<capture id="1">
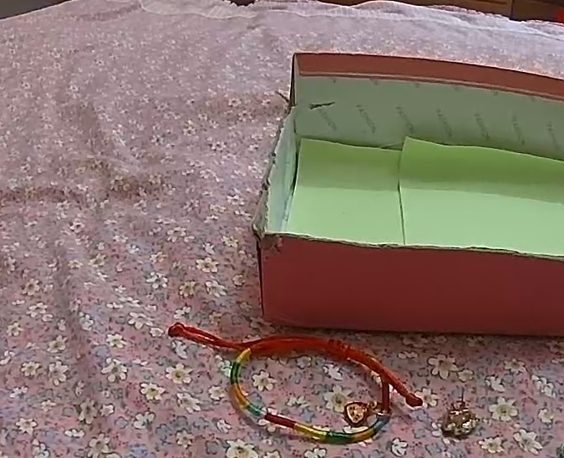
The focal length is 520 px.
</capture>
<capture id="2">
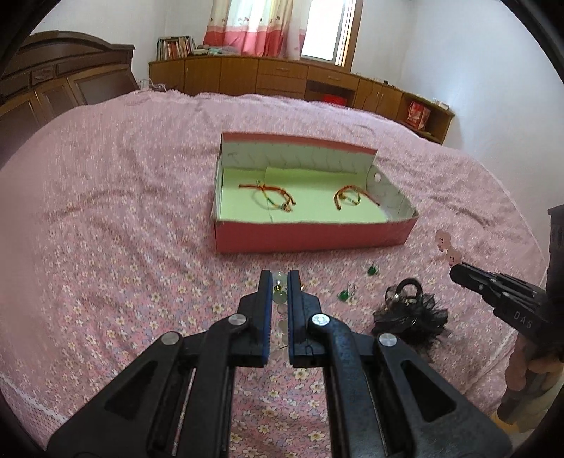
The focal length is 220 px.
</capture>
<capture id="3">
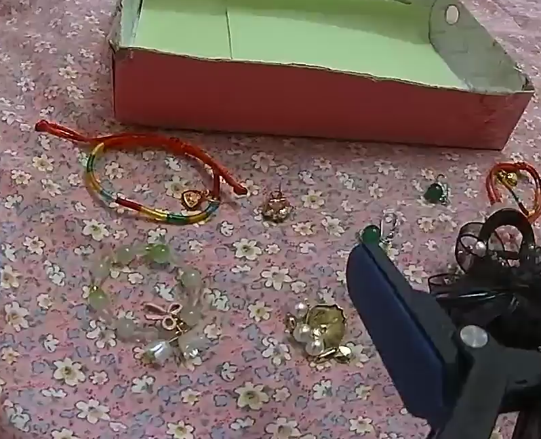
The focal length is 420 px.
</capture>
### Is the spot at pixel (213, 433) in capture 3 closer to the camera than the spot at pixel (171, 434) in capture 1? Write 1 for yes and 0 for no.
1

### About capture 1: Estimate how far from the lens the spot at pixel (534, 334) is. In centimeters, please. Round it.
21 centimetres

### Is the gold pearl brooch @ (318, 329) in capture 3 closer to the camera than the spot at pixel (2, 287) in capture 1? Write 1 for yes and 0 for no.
1

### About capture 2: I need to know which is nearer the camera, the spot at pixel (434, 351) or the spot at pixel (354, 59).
The spot at pixel (434, 351)

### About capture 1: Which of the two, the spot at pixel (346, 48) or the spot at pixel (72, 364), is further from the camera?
The spot at pixel (346, 48)

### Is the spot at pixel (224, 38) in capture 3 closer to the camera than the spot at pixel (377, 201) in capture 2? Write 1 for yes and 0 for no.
1

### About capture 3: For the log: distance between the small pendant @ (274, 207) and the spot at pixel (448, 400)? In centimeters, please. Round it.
14 centimetres

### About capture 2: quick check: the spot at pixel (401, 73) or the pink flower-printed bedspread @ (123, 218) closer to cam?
The pink flower-printed bedspread @ (123, 218)

